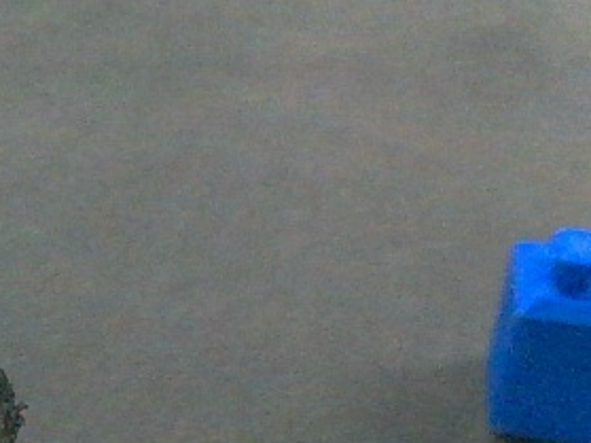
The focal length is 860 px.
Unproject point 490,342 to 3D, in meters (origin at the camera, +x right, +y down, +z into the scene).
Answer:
(0.089, 0.055, 0.388)

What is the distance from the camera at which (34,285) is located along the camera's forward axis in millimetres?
432

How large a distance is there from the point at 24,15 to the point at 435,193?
40.6 centimetres

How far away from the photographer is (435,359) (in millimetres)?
392

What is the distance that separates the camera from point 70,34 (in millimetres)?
688

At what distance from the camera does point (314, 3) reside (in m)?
0.759

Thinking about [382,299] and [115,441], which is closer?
[115,441]

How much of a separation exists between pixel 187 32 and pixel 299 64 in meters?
0.107

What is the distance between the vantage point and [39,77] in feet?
2.046

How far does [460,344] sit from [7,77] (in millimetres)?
397

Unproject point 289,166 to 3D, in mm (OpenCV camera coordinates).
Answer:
(-4, -34, 530)

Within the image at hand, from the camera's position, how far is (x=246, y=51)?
2.202 feet

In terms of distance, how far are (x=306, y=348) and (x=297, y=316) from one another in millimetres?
21

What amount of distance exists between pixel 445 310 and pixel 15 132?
0.306 meters

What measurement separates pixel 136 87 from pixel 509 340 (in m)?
0.371

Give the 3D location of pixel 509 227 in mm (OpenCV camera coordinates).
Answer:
(120, 4, 479)

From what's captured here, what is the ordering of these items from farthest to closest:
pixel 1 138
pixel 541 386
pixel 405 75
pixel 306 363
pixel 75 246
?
pixel 405 75 > pixel 1 138 > pixel 75 246 > pixel 306 363 > pixel 541 386

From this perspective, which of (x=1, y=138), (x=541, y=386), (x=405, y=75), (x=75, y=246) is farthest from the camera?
(x=405, y=75)

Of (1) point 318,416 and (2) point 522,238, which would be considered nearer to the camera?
(1) point 318,416

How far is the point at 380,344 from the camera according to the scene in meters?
0.400

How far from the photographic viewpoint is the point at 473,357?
39.3 centimetres

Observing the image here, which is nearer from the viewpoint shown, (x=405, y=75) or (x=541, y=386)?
(x=541, y=386)

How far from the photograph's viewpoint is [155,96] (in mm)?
605
